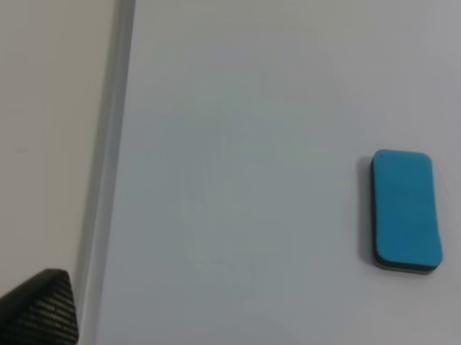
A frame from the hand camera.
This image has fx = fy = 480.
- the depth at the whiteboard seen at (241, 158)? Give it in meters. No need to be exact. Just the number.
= 0.46
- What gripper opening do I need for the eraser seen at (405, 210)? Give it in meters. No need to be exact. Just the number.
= 0.05
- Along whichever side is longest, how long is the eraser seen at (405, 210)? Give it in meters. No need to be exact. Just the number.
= 0.11
